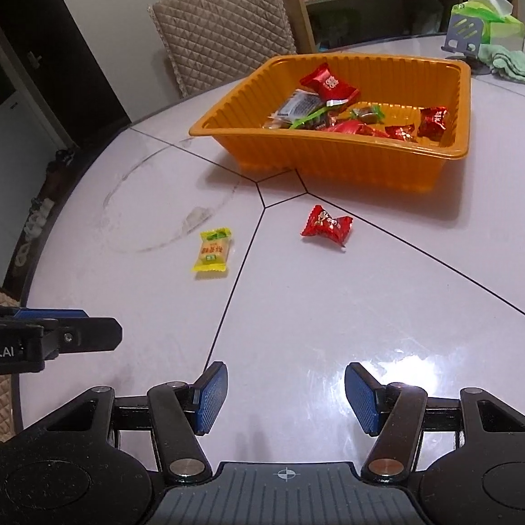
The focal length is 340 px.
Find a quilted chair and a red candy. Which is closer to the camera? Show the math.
Quilted chair: pixel (223, 24), depth ≈ 85.9 cm
Red candy: pixel (326, 225), depth ≈ 27.0 cm
Depths: 27.0 < 85.9
Closer to the camera: red candy
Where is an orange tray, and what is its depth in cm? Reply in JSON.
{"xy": [332, 160], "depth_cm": 30.3}
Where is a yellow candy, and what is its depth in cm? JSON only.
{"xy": [213, 251], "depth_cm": 29.3}
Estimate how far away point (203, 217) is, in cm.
34.2
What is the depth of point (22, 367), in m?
0.106
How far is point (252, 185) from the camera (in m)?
0.352
